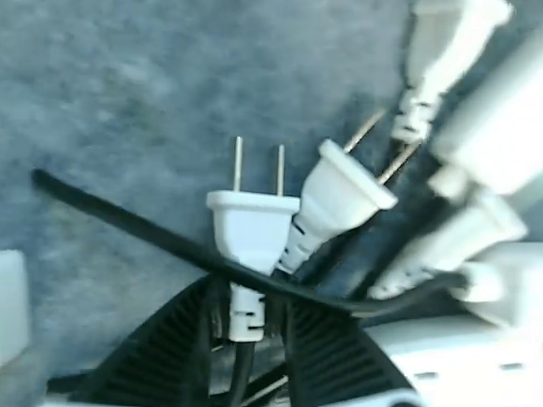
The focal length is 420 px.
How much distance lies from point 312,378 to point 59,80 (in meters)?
0.105

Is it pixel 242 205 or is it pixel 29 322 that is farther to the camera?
pixel 29 322

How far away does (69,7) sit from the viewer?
12.0cm

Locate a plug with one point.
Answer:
(251, 223)

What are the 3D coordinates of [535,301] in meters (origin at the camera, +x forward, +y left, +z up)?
(0.120, -0.076, -0.028)

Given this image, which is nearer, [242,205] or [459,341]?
[242,205]

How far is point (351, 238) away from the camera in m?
0.131

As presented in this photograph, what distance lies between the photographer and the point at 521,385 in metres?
0.130

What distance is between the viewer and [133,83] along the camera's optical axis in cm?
12.3

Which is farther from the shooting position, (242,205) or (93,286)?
(93,286)

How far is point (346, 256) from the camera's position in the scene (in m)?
0.133

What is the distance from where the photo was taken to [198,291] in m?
0.117

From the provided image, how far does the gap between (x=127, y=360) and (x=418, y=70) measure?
0.109 meters

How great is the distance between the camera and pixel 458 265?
4.99 inches

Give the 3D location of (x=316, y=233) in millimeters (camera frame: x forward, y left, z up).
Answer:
(127, -14, -9)

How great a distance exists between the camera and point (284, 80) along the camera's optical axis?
125mm

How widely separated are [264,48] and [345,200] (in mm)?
51

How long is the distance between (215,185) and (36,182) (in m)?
0.051
